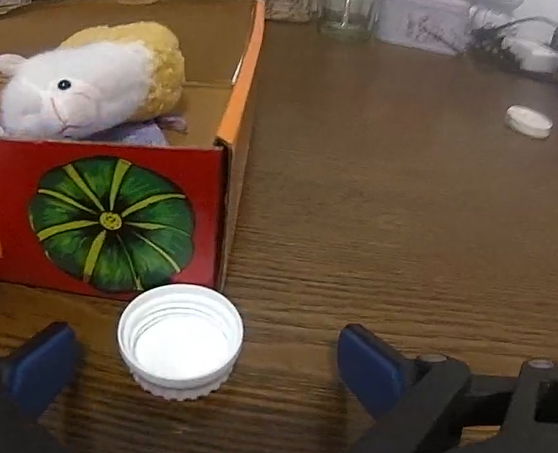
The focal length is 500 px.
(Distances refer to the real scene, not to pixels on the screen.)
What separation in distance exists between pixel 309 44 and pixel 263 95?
16.4 cm

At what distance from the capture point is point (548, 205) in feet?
0.936

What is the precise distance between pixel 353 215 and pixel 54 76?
0.557ft

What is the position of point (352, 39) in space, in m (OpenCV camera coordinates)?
(0.087, -0.210, 0.531)

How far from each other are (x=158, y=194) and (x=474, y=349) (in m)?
0.138

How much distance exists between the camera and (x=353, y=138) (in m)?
0.325

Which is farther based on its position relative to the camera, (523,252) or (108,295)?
(523,252)

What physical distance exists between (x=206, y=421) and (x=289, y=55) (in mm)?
388

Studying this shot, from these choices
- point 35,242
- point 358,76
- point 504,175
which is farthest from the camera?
point 358,76

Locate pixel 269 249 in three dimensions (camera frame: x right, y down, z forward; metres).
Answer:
(-0.004, 0.010, 0.226)

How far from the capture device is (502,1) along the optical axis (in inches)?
22.13

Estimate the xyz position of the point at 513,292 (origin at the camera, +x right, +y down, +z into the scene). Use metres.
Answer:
(0.113, 0.032, 0.218)

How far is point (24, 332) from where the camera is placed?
169mm

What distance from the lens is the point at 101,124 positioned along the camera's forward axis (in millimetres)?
237

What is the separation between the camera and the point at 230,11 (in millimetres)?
333

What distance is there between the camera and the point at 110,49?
0.819 feet

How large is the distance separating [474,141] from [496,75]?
0.205 metres

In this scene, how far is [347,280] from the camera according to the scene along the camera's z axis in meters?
0.216

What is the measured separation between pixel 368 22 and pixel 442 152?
0.280 m

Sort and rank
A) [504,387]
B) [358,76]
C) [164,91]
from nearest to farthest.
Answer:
[504,387] → [164,91] → [358,76]

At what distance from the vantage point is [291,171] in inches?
11.20

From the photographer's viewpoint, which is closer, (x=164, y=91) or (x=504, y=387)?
(x=504, y=387)

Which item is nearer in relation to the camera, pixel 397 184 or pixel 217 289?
pixel 217 289
